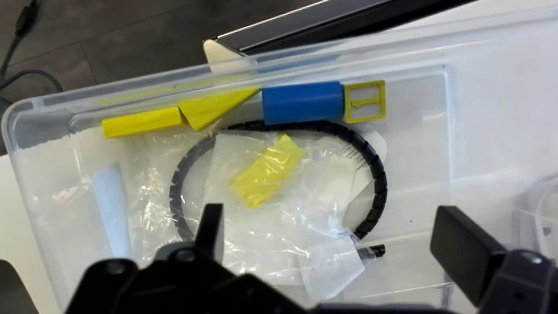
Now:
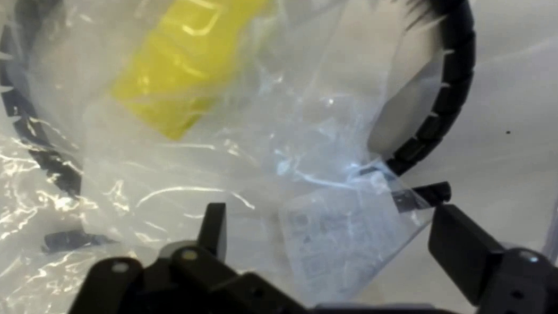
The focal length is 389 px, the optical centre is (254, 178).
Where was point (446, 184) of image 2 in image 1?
[383, 245]
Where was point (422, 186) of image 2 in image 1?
[371, 246]
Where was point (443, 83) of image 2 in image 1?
[374, 193]
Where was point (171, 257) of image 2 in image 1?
on the gripper
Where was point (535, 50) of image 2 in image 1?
[417, 184]
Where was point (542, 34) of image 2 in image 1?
[419, 177]
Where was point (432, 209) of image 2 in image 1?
[376, 262]
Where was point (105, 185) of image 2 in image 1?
hidden
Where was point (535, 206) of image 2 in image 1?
[432, 268]
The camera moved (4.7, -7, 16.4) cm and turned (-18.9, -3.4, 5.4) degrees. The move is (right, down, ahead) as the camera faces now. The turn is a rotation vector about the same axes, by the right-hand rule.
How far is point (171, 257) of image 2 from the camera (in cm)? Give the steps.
Same point in image 1: it moves with the camera, so can't triangulate
Depth by eye: about 11.4 cm
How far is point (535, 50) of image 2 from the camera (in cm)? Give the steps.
Same point in image 1: (417, 184)
Lens distortion: small
Corrected for the turn = (417, 184) rotated by (18.9, 3.4, -5.4) degrees = (449, 31)
Parallax in x = 449 - 535 = -86 px
Pixels from centre = 449 - 254 = 195 px
Depth = (focal length * move right - pixels from centre * move ahead) / parallax = (389 * 4.7 - 195 * 16.4) / (-86) = (1828.3 - 3198) / (-86) = -1369.7 / (-86) = 15.9 cm
